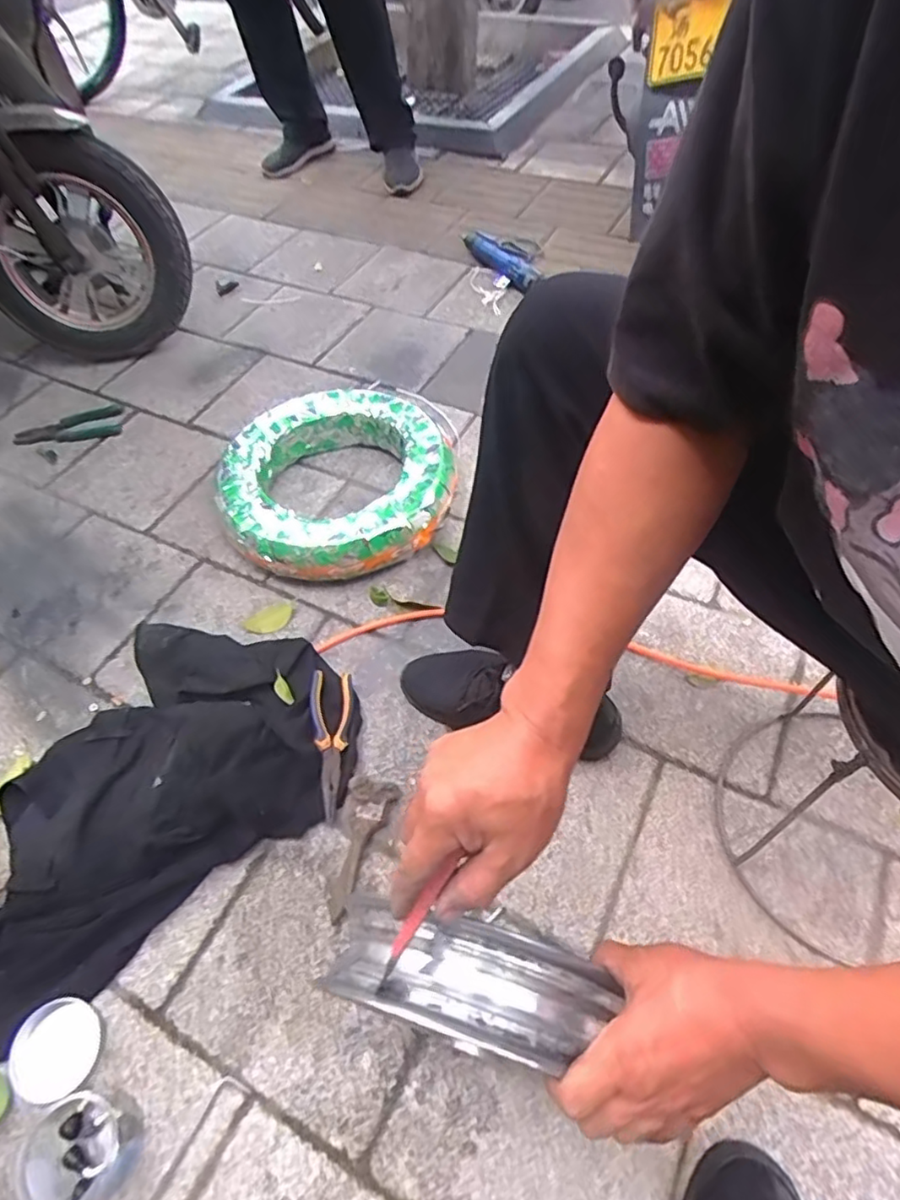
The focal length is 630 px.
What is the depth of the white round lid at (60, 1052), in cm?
62.2
